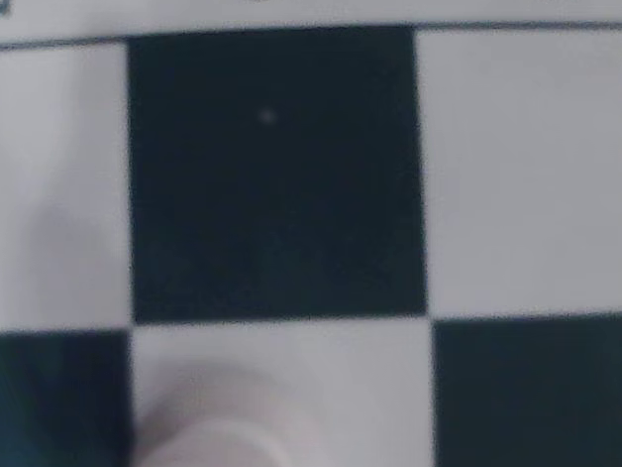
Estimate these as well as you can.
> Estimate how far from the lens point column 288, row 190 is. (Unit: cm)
roughly 15.7 centimetres
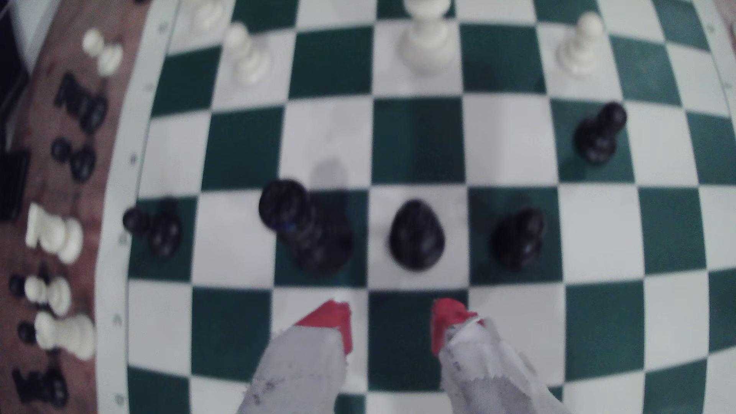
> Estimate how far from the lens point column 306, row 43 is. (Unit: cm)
roughly 20.4 centimetres
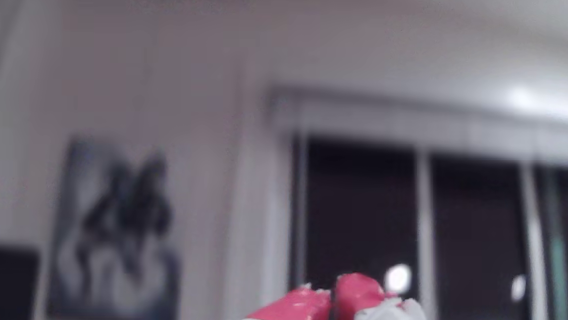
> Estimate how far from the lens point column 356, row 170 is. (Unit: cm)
roughly 183.2 centimetres
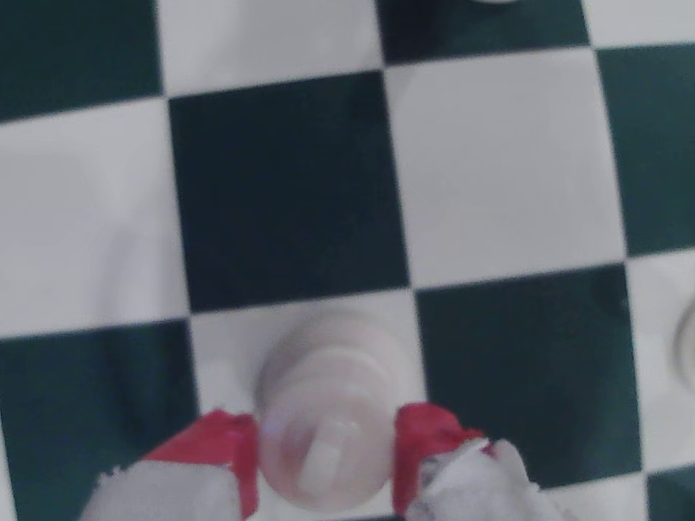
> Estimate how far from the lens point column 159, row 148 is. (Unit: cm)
roughly 15.8 centimetres
